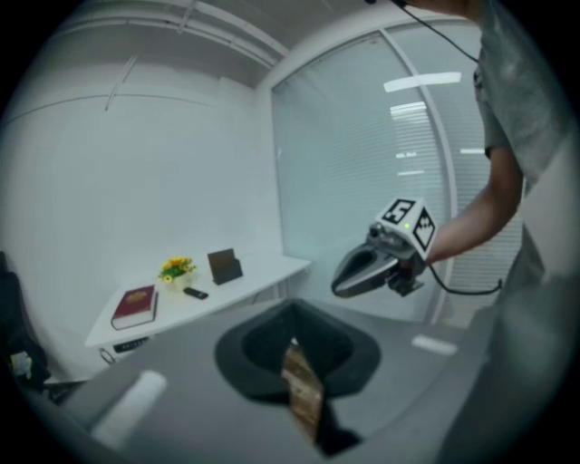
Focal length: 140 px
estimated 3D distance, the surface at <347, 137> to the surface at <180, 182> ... 115.3 cm.
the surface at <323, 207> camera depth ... 86.9 cm.
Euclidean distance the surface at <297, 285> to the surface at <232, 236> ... 69.5 cm.
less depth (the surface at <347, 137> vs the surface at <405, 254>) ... The surface at <405, 254>.
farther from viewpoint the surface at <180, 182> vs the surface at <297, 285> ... The surface at <297, 285>.
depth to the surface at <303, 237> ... 100.4 cm.
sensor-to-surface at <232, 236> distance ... 110.5 cm.
